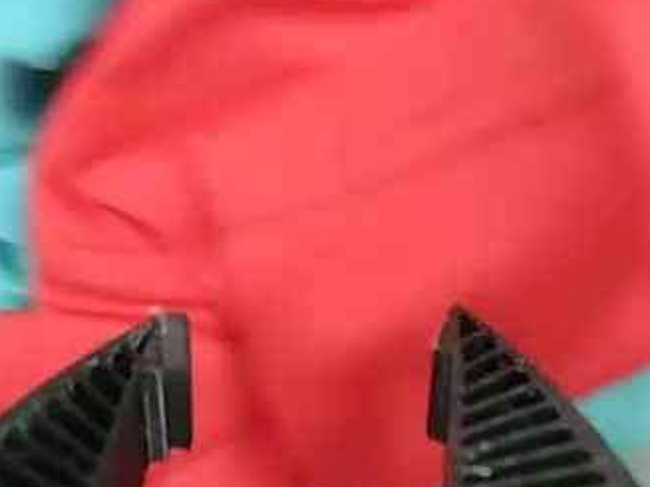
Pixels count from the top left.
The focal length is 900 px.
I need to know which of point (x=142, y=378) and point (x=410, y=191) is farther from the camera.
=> point (x=410, y=191)
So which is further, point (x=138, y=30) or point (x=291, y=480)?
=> point (x=291, y=480)
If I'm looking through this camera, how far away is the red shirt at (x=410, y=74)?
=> around 0.135 m
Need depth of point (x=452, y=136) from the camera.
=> around 0.134 m
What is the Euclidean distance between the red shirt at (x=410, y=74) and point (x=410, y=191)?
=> around 0.018 m
